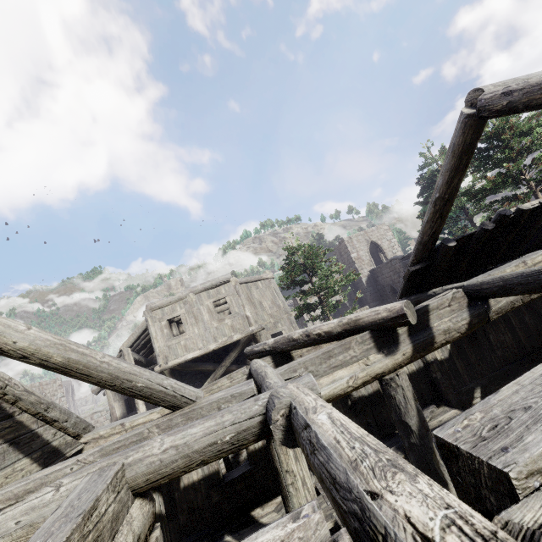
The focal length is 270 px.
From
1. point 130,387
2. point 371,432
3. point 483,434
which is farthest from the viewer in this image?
point 371,432

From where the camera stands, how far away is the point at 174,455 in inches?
110

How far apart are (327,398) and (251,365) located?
7.21 feet

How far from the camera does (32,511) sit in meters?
2.58

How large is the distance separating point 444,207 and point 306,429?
5.75 meters

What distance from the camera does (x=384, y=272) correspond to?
27.5 m

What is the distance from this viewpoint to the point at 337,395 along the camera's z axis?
4.75 m

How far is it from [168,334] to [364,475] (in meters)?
13.2

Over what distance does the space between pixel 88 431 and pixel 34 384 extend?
1077 inches

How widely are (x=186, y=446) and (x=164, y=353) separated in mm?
11002

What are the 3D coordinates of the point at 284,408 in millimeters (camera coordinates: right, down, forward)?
(125, 1309, 2578)

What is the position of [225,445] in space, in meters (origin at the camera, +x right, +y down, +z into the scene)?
(-0.48, 1.85, 2.86)

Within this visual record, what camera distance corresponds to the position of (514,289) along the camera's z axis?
15.5 ft

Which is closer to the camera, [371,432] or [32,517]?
[32,517]

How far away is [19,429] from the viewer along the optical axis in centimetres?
477

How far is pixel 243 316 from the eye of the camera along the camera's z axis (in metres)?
13.5

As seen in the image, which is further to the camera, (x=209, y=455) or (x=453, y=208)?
(x=453, y=208)

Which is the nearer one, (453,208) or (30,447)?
(30,447)

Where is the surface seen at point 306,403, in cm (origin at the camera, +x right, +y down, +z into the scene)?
(30, 110, 224)

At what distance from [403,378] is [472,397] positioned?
4.51 m

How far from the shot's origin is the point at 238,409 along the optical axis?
3.05 m

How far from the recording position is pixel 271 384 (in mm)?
3633

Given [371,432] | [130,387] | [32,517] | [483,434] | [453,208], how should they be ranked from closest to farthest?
[483,434] < [32,517] < [130,387] < [371,432] < [453,208]
